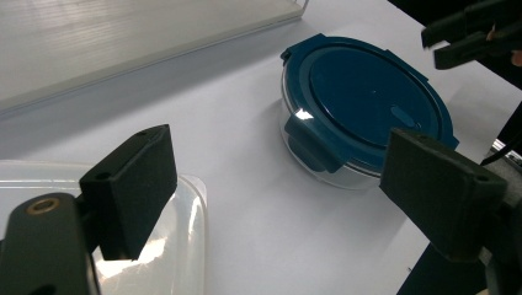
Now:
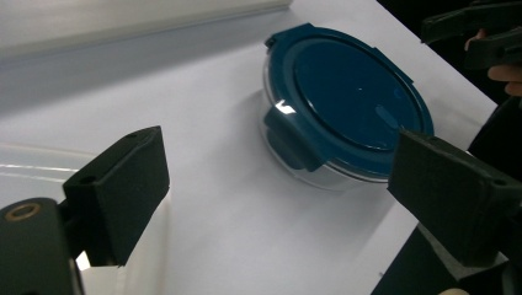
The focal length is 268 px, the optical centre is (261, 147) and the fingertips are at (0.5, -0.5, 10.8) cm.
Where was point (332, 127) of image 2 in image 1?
[348, 129]
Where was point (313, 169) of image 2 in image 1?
[333, 170]
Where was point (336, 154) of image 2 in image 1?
[355, 155]
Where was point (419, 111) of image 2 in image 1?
[436, 108]
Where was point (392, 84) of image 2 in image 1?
[406, 84]
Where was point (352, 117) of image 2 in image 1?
[368, 119]
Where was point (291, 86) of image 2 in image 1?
[307, 94]
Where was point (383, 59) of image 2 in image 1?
[395, 60]
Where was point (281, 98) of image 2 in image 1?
[299, 107]
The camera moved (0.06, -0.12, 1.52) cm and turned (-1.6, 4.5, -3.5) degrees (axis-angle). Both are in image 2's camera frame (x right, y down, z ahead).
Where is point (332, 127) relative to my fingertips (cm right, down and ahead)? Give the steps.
In image 1: (348, 129)
Lens distortion: small
Corrected for the turn = (348, 129) rotated by (1.6, -4.5, 3.5) degrees = (327, 127)
Shift in x = 327 - 332 = -5 px, too small to triangulate
Depth by eye ≈ 17.6 cm
Right of the camera = (x - centre x) * depth / focal length = (332 - 261) * 17.6 / 268 = 4.7 cm
Down from the camera = (y - centre y) * depth / focal length = (127 - 147) * 17.6 / 268 = -1.3 cm
From the fingertips = (right, down, depth) - fingertips = (4.7, -1.3, 17.6) - (0.5, -0.5, 10.8) = (4.2, -0.8, 6.8) cm
Would closing now pinch that exact spot? no
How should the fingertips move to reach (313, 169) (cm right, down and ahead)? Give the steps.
In image 1: (333, 170)
Lens distortion: small
Corrected for the turn = (333, 170) rotated by (1.6, -4.5, 3.5) degrees = (309, 166)
Shift in x = 309 - 313 = -4 px, too small to triangulate
Depth by eye ≈ 16.8 cm
Right of the camera = (x - centre x) * depth / focal length = (313 - 261) * 16.8 / 268 = 3.3 cm
Down from the camera = (y - centre y) * depth / focal length = (169 - 147) * 16.8 / 268 = 1.4 cm
From the fingertips = (right, down, depth) - fingertips = (3.3, 1.4, 16.8) - (0.5, -0.5, 10.8) = (2.8, 1.9, 6.0) cm
Would closing now pinch that exact spot? no
